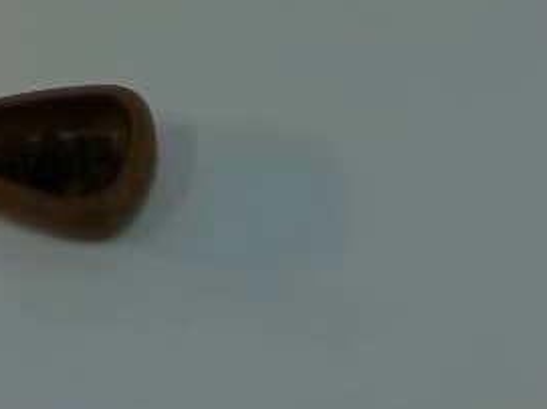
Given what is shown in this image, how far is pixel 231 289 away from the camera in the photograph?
0.487 meters

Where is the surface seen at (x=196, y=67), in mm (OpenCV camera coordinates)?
(-36, -64, 574)

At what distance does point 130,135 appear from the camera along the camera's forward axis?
0.507 meters

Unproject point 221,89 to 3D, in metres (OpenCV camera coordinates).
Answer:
(-0.024, -0.053, 0.564)

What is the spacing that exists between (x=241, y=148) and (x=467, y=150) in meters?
0.098

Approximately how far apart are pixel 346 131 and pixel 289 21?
0.080 metres

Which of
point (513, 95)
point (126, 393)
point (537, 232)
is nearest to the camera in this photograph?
point (126, 393)

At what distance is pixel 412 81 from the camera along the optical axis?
0.565 meters

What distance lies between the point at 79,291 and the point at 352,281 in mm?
109

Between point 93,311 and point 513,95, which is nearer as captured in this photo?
point 93,311

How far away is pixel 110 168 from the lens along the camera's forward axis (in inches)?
20.11

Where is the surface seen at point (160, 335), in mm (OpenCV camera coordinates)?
(-44, 51, 472)

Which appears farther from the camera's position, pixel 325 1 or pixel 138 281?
pixel 325 1

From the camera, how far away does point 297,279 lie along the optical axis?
490 millimetres

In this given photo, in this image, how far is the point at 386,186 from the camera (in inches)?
20.54

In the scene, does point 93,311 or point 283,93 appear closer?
point 93,311

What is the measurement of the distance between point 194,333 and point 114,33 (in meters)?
0.183

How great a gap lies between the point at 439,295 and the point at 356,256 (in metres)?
0.037

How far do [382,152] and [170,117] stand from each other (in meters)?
0.096

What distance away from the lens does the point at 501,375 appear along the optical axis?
1.500 feet

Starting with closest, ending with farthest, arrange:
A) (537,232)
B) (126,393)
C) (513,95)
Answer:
(126,393)
(537,232)
(513,95)

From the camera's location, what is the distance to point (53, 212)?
0.491 meters

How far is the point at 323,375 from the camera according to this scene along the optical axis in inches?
18.05
